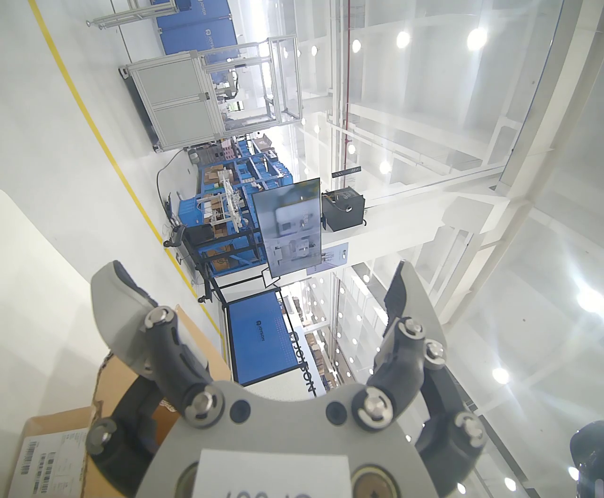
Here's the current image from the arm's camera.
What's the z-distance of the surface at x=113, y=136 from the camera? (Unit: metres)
1.78 metres
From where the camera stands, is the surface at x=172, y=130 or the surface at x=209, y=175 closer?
The surface at x=172, y=130
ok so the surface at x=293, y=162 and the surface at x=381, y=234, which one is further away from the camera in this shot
The surface at x=293, y=162
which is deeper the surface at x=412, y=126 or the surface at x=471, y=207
The surface at x=412, y=126
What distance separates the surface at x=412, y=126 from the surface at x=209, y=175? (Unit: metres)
4.51 metres
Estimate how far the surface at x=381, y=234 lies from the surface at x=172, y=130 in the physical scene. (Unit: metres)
3.13 metres
